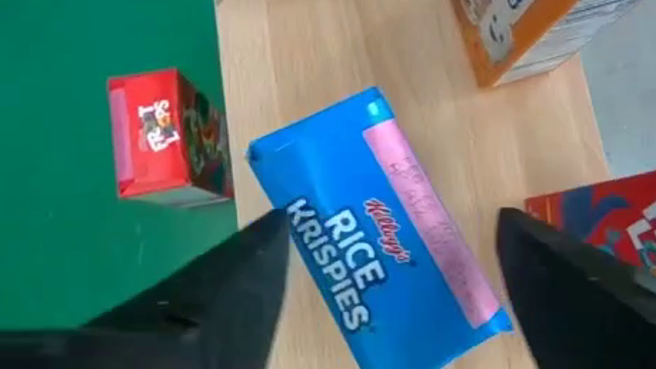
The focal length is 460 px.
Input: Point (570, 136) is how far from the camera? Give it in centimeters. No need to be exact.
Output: around 24 cm
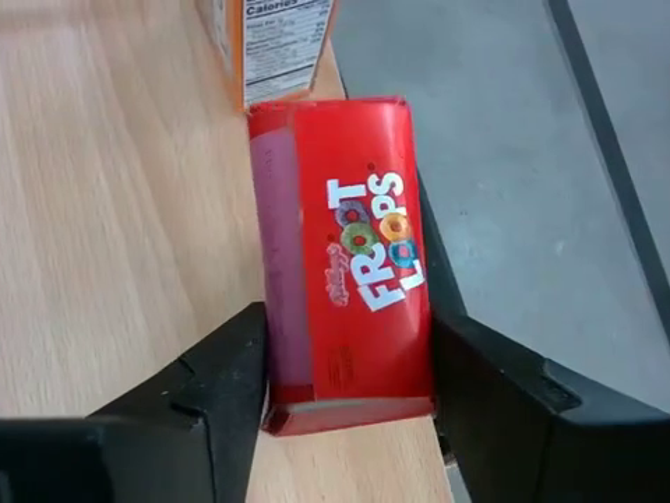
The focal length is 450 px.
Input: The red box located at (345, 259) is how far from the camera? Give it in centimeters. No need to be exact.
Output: around 9 cm
